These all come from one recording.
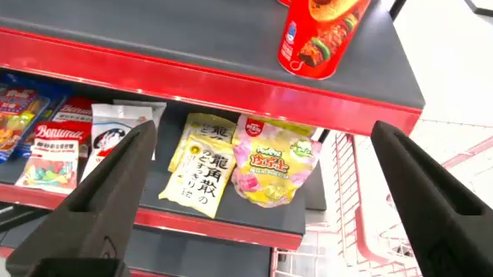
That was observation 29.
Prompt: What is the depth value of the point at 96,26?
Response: 29.0 cm

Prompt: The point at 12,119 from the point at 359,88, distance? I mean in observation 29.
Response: 76.1 cm

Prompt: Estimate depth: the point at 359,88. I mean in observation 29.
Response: 29.2 cm

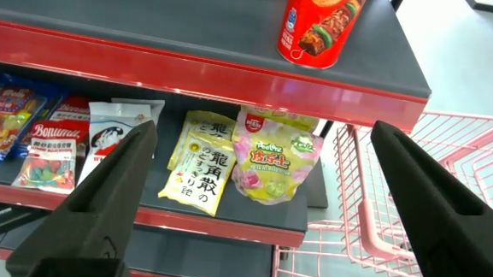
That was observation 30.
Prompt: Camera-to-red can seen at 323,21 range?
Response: 23.9 cm

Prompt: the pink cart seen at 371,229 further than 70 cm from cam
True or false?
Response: false

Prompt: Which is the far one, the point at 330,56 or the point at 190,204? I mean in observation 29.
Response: the point at 190,204

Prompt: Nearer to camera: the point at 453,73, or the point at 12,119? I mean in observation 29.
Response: the point at 12,119

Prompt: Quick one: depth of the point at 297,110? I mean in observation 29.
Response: 29.8 cm

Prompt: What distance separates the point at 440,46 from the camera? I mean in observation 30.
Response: 241.8 cm

